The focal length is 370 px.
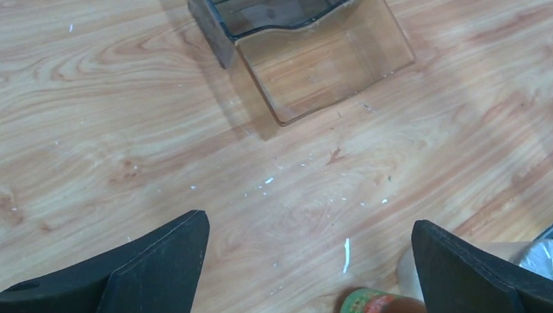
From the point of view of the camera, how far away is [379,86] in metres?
0.41

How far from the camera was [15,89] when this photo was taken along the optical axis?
32.4 cm

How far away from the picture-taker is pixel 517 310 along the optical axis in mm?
66

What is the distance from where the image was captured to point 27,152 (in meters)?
0.32

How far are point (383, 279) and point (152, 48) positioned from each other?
317 millimetres

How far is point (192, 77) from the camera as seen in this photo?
0.36 meters

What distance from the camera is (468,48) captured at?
1.516ft

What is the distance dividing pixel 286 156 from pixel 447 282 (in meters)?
0.27

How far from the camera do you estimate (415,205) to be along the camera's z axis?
1.290 ft

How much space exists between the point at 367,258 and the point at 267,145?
0.15 metres

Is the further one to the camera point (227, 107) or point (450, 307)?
point (227, 107)

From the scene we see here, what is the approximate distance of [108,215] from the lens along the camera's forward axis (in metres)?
0.32

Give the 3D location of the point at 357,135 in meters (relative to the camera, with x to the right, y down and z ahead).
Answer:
(0.087, -0.022, 0.394)

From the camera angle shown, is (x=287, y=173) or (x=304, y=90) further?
(x=304, y=90)

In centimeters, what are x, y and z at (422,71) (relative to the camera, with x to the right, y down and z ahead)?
(17.5, -10.1, 43.5)

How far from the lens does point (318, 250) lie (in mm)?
356

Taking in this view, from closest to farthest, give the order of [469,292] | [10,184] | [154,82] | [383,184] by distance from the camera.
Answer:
[469,292], [10,184], [154,82], [383,184]

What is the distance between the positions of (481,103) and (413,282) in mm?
248

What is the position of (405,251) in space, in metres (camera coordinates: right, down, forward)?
(0.136, 0.100, 0.377)

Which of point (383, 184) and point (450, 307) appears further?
point (383, 184)

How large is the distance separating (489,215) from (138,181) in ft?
1.26

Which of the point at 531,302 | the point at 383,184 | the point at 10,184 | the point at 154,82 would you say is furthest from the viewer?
the point at 383,184

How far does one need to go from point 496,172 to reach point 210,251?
0.35 meters
